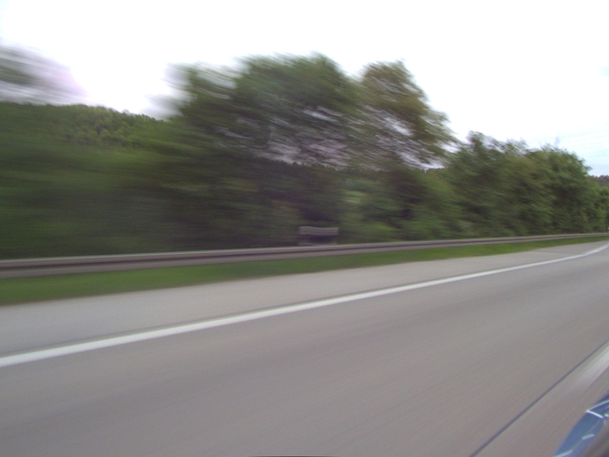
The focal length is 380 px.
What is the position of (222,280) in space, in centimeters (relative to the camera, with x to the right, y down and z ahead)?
(-204, 124, 929)

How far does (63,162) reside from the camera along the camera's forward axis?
11.2 m

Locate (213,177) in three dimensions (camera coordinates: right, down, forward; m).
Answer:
(-3.77, -2.01, 15.50)

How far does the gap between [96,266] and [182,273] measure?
2126mm

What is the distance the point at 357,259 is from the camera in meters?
13.3

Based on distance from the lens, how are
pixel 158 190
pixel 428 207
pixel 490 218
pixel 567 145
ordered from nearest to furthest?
pixel 158 190, pixel 428 207, pixel 490 218, pixel 567 145

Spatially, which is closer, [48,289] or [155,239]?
[48,289]

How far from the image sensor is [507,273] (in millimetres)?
11389

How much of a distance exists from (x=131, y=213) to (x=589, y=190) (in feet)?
160

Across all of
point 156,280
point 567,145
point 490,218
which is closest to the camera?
point 156,280

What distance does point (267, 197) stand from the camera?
17784 mm

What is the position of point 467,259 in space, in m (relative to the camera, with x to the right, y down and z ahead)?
(6.74, 1.23, 15.82)

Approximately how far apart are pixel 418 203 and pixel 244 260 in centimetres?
1692

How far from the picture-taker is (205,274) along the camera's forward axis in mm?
9712

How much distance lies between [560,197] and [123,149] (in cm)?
4538

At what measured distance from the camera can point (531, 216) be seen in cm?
3724

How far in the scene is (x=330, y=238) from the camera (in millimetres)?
19108

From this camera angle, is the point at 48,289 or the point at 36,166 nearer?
the point at 48,289

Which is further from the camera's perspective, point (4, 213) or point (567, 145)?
point (567, 145)

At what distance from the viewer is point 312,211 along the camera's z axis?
18049 mm

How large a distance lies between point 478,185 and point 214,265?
25382 millimetres

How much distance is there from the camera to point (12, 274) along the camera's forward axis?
6652 millimetres

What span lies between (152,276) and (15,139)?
18.3 ft
